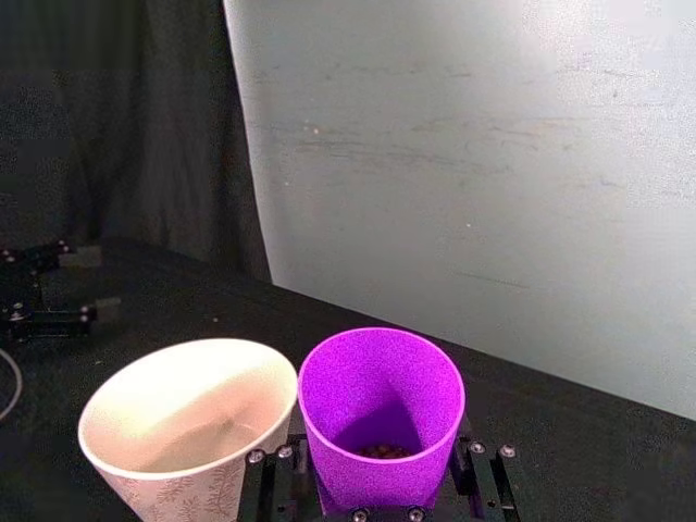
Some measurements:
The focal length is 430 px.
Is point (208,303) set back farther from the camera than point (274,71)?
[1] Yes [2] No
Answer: [2] No
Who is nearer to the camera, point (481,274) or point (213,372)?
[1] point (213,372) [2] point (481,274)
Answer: [1] point (213,372)
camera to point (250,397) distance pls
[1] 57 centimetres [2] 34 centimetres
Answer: [2] 34 centimetres
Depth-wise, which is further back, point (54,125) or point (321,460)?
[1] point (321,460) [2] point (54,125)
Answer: [2] point (54,125)
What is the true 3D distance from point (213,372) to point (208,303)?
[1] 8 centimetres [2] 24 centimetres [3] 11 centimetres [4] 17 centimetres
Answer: [2] 24 centimetres
